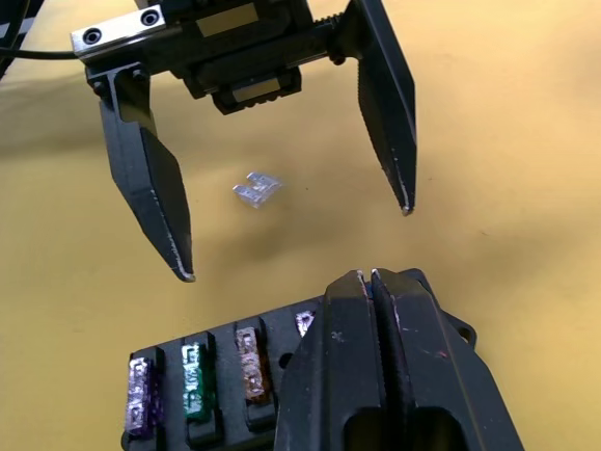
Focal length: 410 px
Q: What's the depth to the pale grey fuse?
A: 19.0 cm
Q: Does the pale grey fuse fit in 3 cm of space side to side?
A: yep
